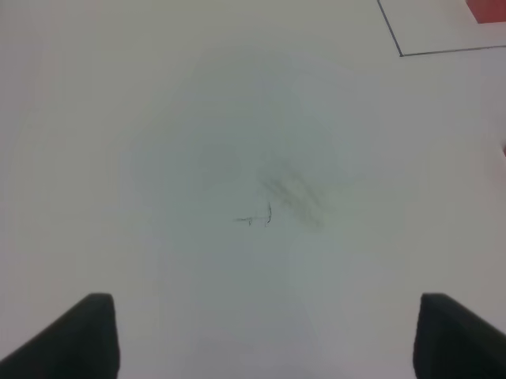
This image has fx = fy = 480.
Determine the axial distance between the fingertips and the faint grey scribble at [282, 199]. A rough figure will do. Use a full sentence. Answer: Along the gripper's pointing direction, the faint grey scribble at [282, 199] lies ahead of the fingertips by 0.27 meters.
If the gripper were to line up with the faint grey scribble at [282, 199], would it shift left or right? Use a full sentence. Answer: Aligning the TCP with the faint grey scribble at [282, 199] requires a shift to the right.
